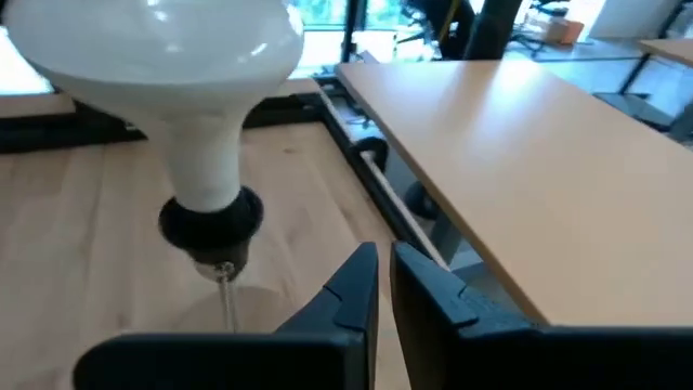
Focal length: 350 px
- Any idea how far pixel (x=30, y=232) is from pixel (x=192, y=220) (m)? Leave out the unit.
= 0.380
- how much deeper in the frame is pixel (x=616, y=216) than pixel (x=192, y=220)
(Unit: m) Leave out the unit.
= 0.420
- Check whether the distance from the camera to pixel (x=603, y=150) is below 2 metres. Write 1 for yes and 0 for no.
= 1
